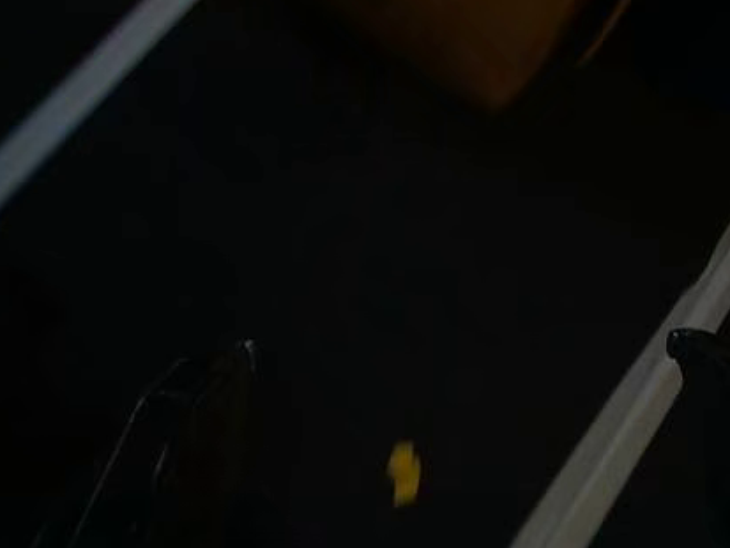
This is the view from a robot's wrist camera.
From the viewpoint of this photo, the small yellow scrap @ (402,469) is 54.8 cm away.
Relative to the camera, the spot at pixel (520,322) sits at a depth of 57.8 cm.
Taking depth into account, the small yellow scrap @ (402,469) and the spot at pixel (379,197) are 21.7 cm apart.
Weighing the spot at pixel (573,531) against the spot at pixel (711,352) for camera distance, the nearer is the spot at pixel (711,352).
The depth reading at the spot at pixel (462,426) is 55.7 cm.
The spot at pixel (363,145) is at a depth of 60.1 cm.
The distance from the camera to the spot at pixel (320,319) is 56.7 cm.
